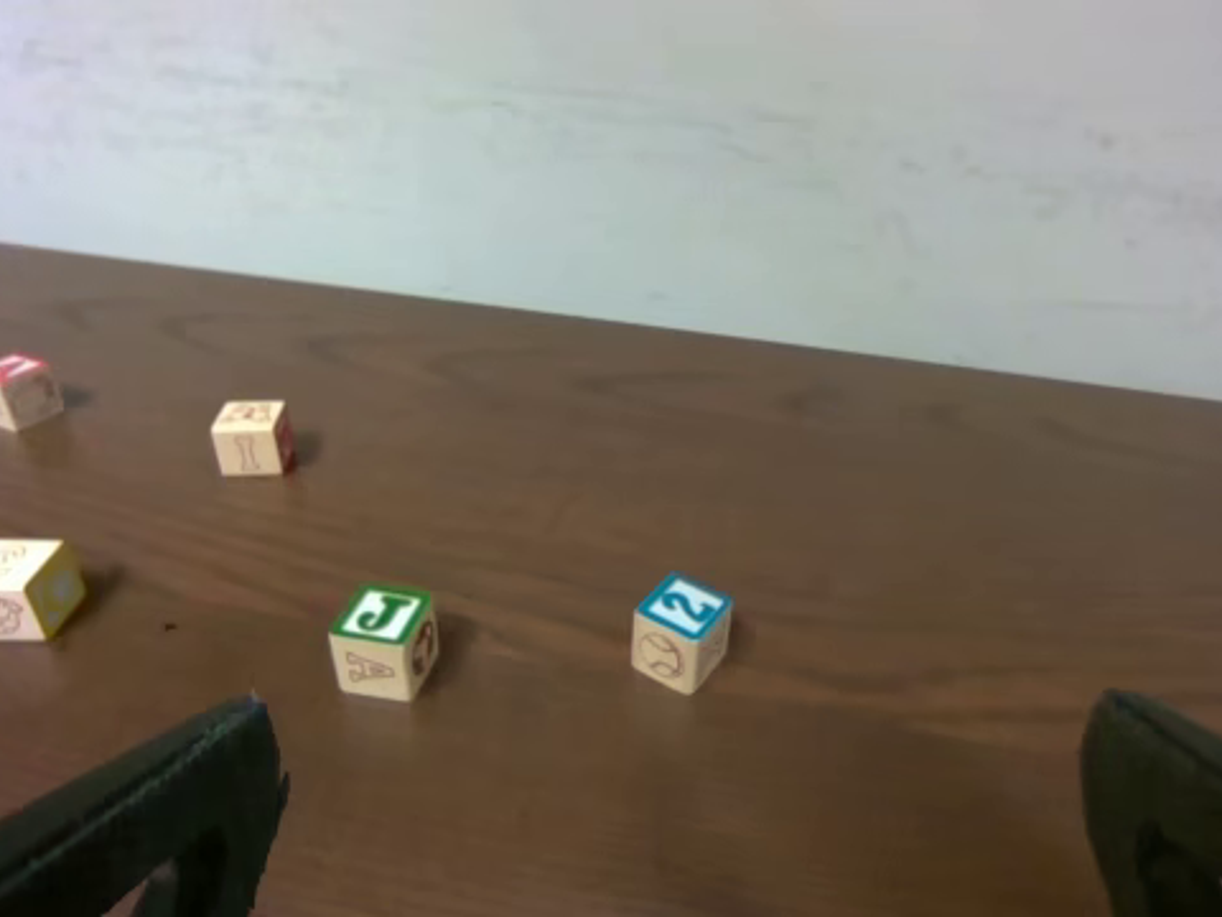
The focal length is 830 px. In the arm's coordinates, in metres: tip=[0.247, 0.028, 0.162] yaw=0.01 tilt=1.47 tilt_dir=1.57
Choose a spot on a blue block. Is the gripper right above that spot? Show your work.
Blue block: at (683, 622)
Spot straight below the gripper: below the picture
Gap right in the picture ~ 0.012 m
Gap up in the picture ~ 0.180 m
Picture right, in the arm's axes = (cos(yaw), sin(yaw)) = (cos(0.01), sin(0.01)) = (1.000, 0.010)
Picture up, in the arm's axes = (-sin(yaw), cos(yaw)) = (-0.010, 1.000)
Move = gap right * picture right + gap up * picture up = 0.012 * (1.000, 0.010) + 0.180 * (-0.010, 1.000) = (0.010, 0.180) m
Target = tip + move = (0.247, 0.028) + (0.010, 0.180) = (0.257, 0.208) m
Distance to move = sqrt(0.010**2 + 0.180**2) = 0.180 m
Lined up (within 0.02 m)? 0.180 >= 0.02, so no
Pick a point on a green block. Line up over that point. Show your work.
Green block: at (385, 645)
Spot straight below the gripper: below the picture
Gap right in the picture ~ -0.098 m
Gap up in the picture ~ 0.160 m
Picture right, in the arm's axes = (cos(yaw), sin(yaw)) = (cos(0.01), sin(0.01)) = (1.000, 0.010)
Picture up, in the arm's axes = (-sin(yaw), cos(yaw)) = (-0.010, 1.000)
Move = gap right * picture right + gap up * picture up = -0.098 * (1.000, 0.010) + 0.160 * (-0.010, 1.000) = (-0.100, 0.159) m
Target = tip + move = (0.247, 0.028) + (-0.100, 0.159) = (0.147, 0.187) m
Distance to move = sqrt((-0.100)**2 + 0.159**2) = 0.188 m
Lined up before moving (within 0.02 m)? 0.188 >= 0.02, so no
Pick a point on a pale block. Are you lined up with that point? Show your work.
Pale block: at (14, 587)
Spot straight below the gripper: below the picture
Gap right in the picture ~ -0.245 m
Gap up in the picture ~ 0.178 m
Picture right, in the arm's axes = (cos(yaw), sin(yaw)) = (cos(0.01), sin(0.01)) = (1.000, 0.010)
Picture up, in the arm's axes = (-sin(yaw), cos(yaw)) = (-0.010, 1.000)
Move = gap right * picture right + gap up * picture up = -0.245 * (1.000, 0.010) + 0.178 * (-0.010, 1.000) = (-0.247, 0.176) m
Target = tip + move = (0.247, 0.028) + (-0.247, 0.176) = (0.000, 0.204) m
Distance to move = sqrt((-0.247)**2 + 0.176**2) = 0.303 m
Lined up (within 0.02 m)? 0.303 >= 0.02, so no
